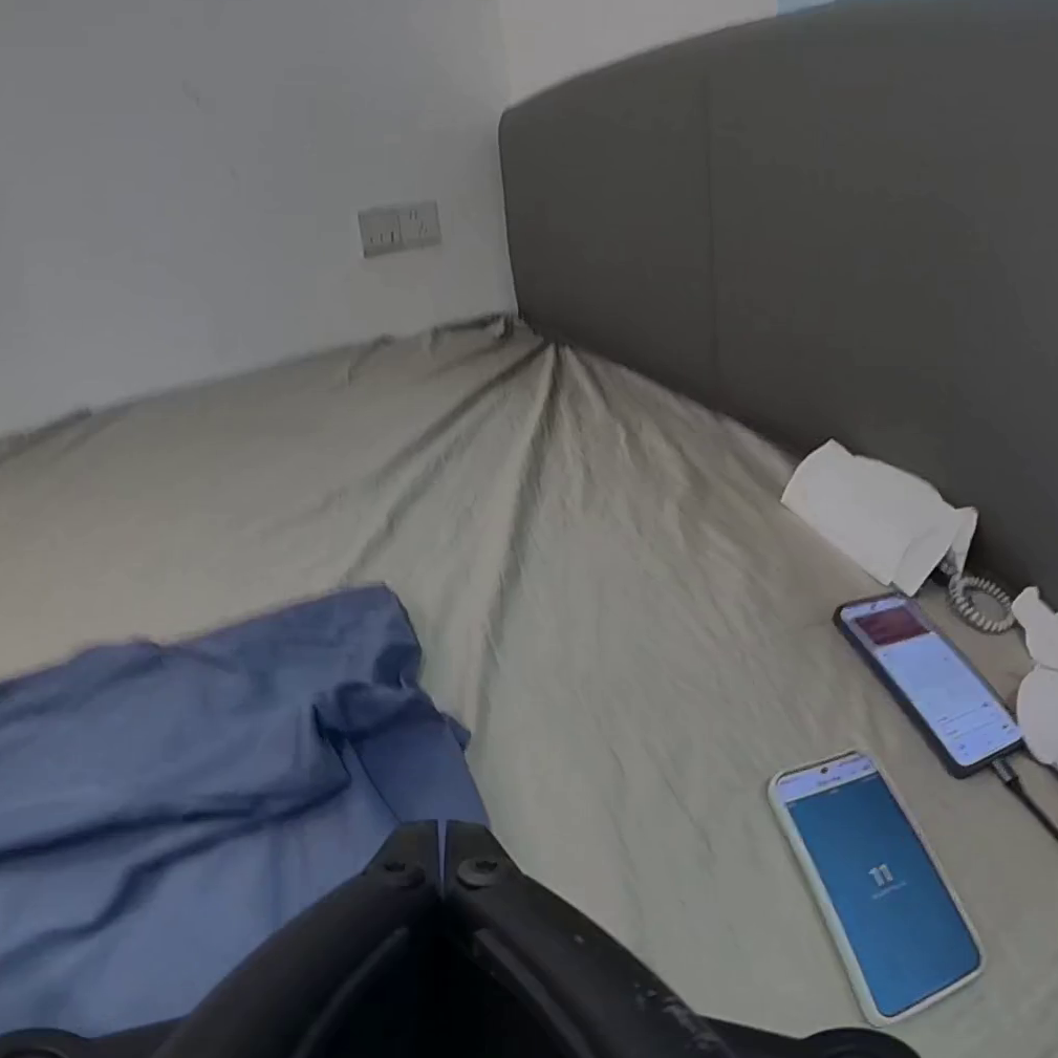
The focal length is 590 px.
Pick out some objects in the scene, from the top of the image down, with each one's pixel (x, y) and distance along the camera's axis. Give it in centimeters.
- wall socket: [395, 228], 116.6 cm
- smartphone: [880, 609], 38.3 cm
- smartphone: [905, 942], 19.2 cm

